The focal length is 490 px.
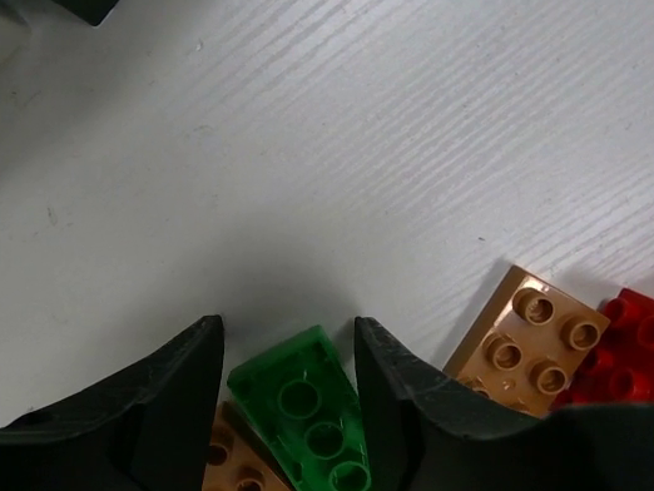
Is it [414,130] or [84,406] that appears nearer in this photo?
[84,406]

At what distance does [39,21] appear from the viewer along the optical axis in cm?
13.0

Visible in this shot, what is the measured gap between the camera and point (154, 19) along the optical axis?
0.432 ft

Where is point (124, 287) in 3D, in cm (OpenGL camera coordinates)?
(-6.1, -1.3, -14.5)

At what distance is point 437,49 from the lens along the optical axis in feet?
0.450

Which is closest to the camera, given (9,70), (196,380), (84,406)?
(84,406)

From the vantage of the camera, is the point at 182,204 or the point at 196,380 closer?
the point at 196,380

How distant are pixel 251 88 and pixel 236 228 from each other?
0.039 m

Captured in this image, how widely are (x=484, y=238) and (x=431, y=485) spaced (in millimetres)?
99

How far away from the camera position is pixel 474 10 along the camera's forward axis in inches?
5.35

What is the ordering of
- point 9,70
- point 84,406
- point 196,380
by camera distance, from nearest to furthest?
1. point 84,406
2. point 196,380
3. point 9,70

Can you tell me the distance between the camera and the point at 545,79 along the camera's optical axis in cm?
14.0

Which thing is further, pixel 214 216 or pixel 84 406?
pixel 214 216

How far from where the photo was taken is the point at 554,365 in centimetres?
14.4

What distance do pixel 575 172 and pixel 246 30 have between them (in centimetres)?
10.1

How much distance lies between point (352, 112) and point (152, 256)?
72 millimetres

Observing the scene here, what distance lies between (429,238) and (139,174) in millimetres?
86

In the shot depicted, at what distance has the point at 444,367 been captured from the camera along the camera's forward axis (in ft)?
0.509

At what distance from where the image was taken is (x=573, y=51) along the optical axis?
0.139m

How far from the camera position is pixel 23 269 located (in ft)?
0.468

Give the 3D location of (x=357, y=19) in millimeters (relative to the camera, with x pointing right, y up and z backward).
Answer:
(8, 60, -135)

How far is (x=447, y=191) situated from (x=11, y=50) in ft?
0.410

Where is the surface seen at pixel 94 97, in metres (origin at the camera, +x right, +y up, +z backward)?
(-0.064, 0.041, -0.135)
